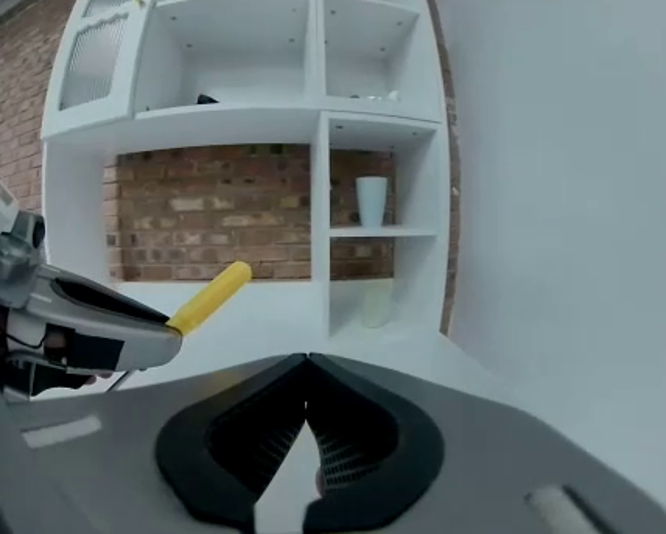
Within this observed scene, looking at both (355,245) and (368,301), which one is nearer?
(368,301)

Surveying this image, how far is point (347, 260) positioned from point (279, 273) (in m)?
0.240

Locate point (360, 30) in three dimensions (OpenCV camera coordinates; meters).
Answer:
(0.092, -0.652, 0.469)

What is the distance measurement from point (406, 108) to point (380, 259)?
508 millimetres

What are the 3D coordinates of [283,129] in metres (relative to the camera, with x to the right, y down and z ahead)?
(-0.118, -0.340, 0.516)

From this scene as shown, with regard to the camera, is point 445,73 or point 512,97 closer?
point 512,97

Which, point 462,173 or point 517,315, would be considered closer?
point 517,315

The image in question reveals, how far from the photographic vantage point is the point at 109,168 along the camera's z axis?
574 mm

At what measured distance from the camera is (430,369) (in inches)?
16.92

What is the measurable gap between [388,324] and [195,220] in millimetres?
670

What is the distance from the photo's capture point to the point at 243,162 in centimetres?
67.5

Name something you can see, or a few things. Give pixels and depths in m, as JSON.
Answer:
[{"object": "pale cup", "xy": [371, 201], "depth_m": 0.552}, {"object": "brick wall", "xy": [212, 214], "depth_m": 0.692}, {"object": "yellow handle", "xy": [212, 295], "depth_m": 0.164}]

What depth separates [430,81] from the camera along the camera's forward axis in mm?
441

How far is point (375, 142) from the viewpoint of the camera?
0.578 metres

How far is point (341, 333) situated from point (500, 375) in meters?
0.613

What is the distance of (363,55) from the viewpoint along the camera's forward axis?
58.3cm

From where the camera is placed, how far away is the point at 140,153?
0.592 metres

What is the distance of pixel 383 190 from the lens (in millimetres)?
549
